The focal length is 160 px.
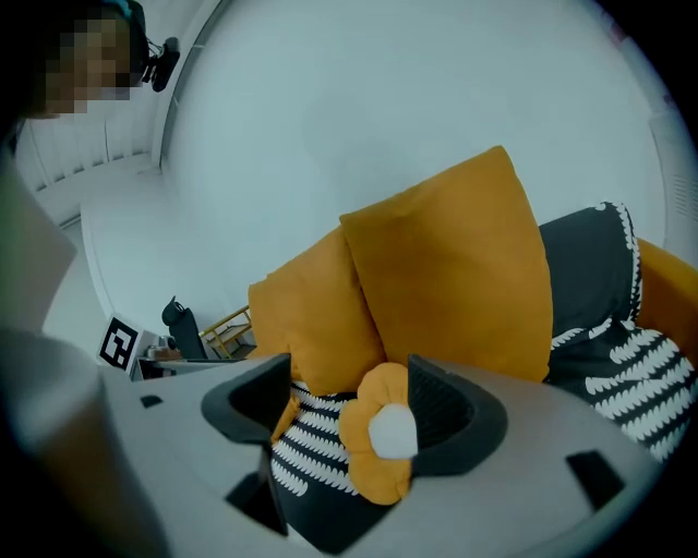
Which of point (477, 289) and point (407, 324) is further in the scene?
point (407, 324)

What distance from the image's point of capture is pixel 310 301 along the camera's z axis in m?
0.466

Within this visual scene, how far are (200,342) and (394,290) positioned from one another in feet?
4.350

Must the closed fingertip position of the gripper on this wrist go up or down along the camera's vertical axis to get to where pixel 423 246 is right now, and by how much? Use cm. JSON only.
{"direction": "up", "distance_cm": 10.5}

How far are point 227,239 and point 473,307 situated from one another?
117.5cm

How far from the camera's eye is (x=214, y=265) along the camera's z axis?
1.147 metres

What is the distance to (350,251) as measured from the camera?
39.0 cm

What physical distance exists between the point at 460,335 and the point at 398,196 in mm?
287

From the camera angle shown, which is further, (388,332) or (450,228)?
(388,332)

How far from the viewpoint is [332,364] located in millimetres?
444

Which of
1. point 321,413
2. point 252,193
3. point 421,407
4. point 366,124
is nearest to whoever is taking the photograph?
point 421,407

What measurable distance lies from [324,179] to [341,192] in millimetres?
73

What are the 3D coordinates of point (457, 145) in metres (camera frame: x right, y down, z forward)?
(0.251, -0.300, 0.273)

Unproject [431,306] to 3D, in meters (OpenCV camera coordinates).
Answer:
(0.149, 0.053, 0.271)

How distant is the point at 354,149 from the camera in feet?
1.246

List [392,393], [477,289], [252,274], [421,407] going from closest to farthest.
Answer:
[421,407] < [477,289] < [392,393] < [252,274]

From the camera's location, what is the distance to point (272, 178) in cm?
53.8

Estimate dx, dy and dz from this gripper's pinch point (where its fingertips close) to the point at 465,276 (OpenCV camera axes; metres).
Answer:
(0.199, -0.054, 0.128)

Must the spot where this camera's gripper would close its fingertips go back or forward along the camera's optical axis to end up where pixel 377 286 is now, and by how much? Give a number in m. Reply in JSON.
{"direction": "forward", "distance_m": 0.231}

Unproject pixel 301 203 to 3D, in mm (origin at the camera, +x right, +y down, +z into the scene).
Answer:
(-156, -254, 527)

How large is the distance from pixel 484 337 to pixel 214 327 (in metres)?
1.143

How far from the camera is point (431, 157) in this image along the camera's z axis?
1.026ft

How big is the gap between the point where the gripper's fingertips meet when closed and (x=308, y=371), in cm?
47.8

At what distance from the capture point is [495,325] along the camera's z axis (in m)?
0.209

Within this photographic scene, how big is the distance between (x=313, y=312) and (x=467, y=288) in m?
0.378

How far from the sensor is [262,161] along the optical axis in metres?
0.525

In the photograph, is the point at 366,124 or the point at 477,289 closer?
the point at 477,289
